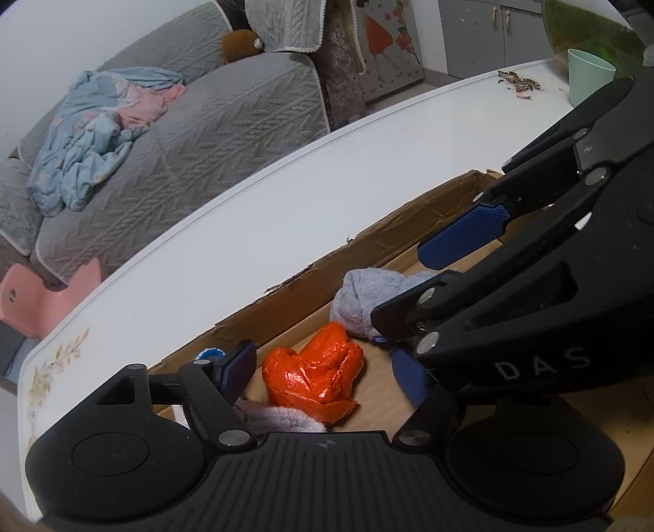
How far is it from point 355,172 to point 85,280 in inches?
35.34

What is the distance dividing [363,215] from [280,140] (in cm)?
80.7

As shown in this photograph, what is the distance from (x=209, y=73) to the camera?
0.989 metres

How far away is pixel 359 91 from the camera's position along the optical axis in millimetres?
970

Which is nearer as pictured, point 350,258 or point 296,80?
point 350,258

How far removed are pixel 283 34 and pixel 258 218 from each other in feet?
2.903

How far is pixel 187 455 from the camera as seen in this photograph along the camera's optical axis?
0.050 m

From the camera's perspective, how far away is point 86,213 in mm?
696

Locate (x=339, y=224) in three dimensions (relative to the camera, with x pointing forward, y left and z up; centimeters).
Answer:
(23.7, -0.9, 4.4)

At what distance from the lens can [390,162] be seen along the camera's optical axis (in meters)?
0.264

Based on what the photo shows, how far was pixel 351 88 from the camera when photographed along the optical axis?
3.102 feet

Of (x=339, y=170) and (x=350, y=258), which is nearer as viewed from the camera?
(x=350, y=258)

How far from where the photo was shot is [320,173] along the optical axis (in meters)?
0.280

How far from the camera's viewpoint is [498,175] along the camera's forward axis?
6.15 inches

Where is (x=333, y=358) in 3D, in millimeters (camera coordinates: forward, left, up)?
(141, -3, -36)

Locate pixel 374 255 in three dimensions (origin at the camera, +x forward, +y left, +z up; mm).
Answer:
(176, -28, 15)

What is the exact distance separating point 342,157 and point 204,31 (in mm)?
1235

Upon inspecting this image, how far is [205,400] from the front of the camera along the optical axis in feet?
0.259

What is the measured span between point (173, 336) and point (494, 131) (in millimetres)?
360

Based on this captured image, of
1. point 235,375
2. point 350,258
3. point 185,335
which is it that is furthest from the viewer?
point 185,335

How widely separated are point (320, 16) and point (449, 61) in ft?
2.382

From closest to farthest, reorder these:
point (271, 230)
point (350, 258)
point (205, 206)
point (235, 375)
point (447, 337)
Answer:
point (447, 337) < point (235, 375) < point (350, 258) < point (271, 230) < point (205, 206)

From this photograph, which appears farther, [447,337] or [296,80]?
[296,80]
